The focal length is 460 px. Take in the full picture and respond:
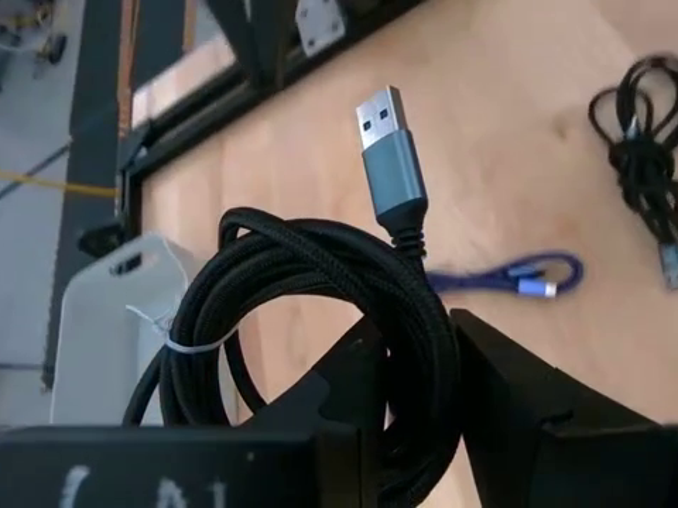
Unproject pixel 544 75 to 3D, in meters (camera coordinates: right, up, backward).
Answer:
(0.171, 0.149, -0.367)

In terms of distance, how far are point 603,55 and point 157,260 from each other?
432 millimetres

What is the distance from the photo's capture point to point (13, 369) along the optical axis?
225.2 centimetres

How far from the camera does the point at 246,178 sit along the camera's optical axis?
0.52 metres

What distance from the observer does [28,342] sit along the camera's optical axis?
7.404ft

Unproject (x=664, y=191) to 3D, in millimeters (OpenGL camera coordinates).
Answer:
(199, 39, -263)

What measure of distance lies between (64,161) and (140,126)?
97.16 inches

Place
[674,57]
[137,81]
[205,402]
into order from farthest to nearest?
[137,81] > [674,57] > [205,402]

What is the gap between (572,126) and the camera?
33.9 cm

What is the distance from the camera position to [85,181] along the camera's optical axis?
2496 mm

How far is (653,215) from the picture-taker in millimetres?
267

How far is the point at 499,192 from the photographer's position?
353mm

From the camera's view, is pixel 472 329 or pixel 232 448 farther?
pixel 472 329

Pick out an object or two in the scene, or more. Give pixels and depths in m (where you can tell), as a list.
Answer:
- black coiled USB-C cable [332, 305]
- bin [120, 318]: 0.493 m

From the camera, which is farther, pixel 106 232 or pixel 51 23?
pixel 51 23

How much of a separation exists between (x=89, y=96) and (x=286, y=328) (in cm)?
297.5

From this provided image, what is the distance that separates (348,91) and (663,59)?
0.933ft

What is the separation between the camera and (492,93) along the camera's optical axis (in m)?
0.39
